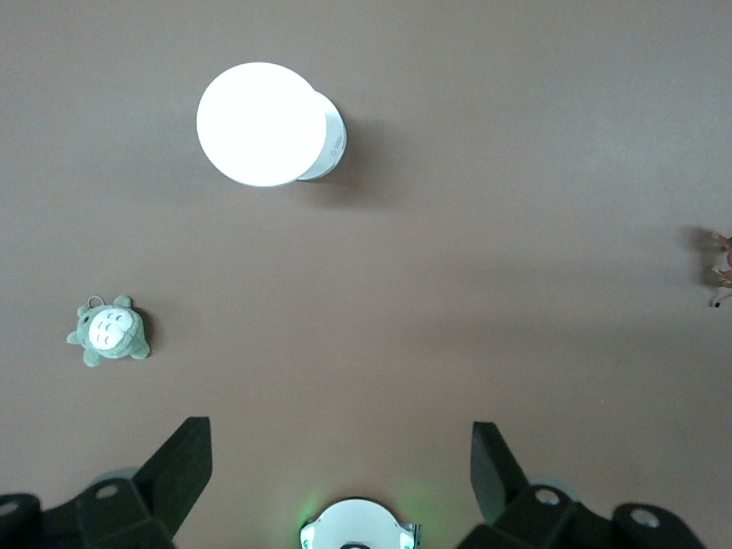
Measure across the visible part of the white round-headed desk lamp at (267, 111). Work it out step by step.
True span: about 11.1 cm
Edges: (259, 62), (280, 185)
Span in the image = sqrt((280 - 259)^2 + (185 - 62)^2) = 125 px
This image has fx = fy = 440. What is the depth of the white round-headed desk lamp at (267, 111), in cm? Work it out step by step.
Distance from the camera = focal length * true span / span in the image = 440 * 11.1 / 125 = 39.1 cm
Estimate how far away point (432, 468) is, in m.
0.714
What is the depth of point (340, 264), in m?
0.653
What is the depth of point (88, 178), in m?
0.636
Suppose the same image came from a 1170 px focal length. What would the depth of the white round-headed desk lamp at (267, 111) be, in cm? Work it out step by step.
Distance from the camera = focal length * true span / span in the image = 1170 * 11.1 / 125 = 103.9 cm
